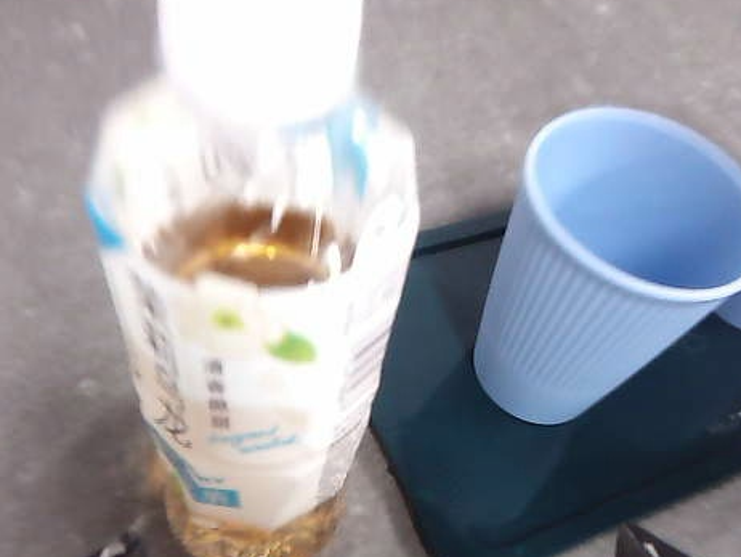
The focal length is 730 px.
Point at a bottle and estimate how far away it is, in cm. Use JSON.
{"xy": [252, 196], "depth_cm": 12.3}
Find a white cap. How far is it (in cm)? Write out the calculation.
Pixel: (263, 56)
Opposite edges: (162, 56), (356, 56)
Span in the image = 356 - 162 = 194 px
Physical span ~ 2.9 cm
Depth = focal length * physical span / span in the image = 730 * 2.9 / 194 = 10.9 cm
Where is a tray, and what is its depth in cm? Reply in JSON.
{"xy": [502, 490], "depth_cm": 29.7}
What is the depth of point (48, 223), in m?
0.34
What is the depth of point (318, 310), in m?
0.13
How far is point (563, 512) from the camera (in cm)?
29.6
